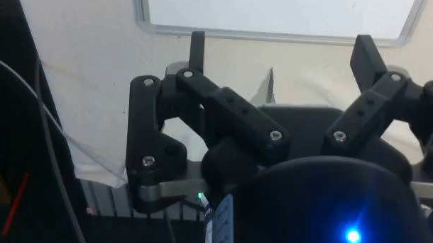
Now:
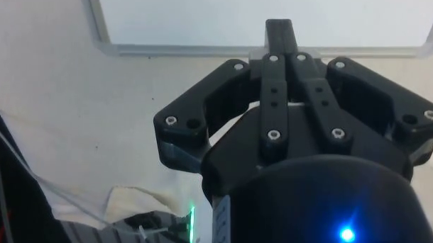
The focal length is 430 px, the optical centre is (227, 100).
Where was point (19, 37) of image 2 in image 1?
[76, 14]
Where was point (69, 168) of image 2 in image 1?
[97, 130]
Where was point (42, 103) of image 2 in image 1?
[84, 71]
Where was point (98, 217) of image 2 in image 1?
[119, 175]
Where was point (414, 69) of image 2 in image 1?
[390, 56]
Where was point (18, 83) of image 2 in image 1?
[68, 53]
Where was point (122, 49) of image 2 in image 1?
[158, 29]
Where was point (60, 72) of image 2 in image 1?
[105, 45]
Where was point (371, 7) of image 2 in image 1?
[358, 5]
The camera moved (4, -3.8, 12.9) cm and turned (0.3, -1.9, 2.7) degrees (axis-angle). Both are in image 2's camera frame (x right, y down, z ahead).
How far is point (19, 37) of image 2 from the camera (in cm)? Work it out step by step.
Match in image 1: (76, 14)
Lens distortion: small
Without the rotation = (76, 14) rotated by (-0.3, 1.9, -2.7) degrees = (88, 24)
Disparity in x = 88 - 19 = 69 px
Pixels from centre = 88 - 227 = -139 px
Depth = (focal length · move right - pixels from centre · move ahead) / disparity = (430 · 4 - (-139) · 12.9) / 69 = (1720 - (-1793.1)) / 69 = 3513.1 / 69 = 50.9 cm
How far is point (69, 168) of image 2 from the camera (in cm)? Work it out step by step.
Match in image 1: (97, 130)
Lens distortion: small
Without the rotation = (97, 130) rotated by (-0.3, 1.9, -2.7) degrees = (114, 138)
Disparity in x = 114 - 69 = 45 px
Pixels from centre = 114 - 227 = -113 px
Depth = (focal length · move right - pixels from centre · move ahead) / disparity = (430 · 4 - (-113) · 12.9) / 45 = (1720 - (-1457.7)) / 45 = 3177.7 / 45 = 70.6 cm
